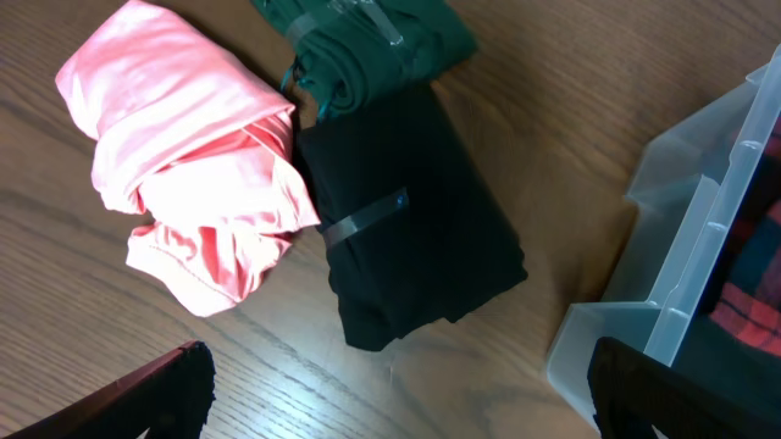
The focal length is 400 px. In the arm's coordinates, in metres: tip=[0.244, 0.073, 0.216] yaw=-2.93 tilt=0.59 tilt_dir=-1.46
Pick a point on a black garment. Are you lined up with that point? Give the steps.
Black garment: at (424, 266)
Going straight down, the gripper lands at: (373, 303)
Error right in the picture ~ 0.035 m
Error up in the picture ~ 0.026 m
Picture right, in the arm's axes = (cos(yaw), sin(yaw)) = (cos(-2.93), sin(-2.93)) = (-0.978, -0.210)
Picture up, in the arm's axes = (-sin(yaw), cos(yaw)) = (0.210, -0.978)
Move = error right * picture right + error up * picture up = 0.035 * (-0.978, -0.210) + 0.026 * (0.210, -0.978) = (-0.029, -0.033) m
Goal = tip + move = (0.244, 0.073) + (-0.029, -0.033) = (0.215, 0.040) m
Distance to move = sqrt((-0.029)**2 + (-0.033)**2) = 0.044 m
Lined up (within 0.02 m)? 0.044 >= 0.02, so no
